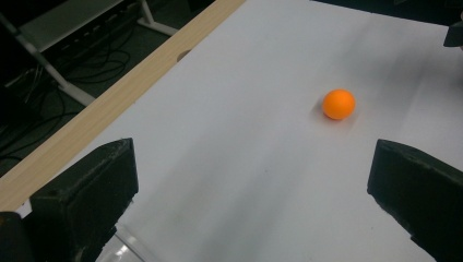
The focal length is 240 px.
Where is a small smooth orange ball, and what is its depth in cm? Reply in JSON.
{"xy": [337, 106], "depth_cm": 30.2}
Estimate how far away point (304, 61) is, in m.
0.401
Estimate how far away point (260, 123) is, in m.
0.340
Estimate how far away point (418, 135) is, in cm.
30.2
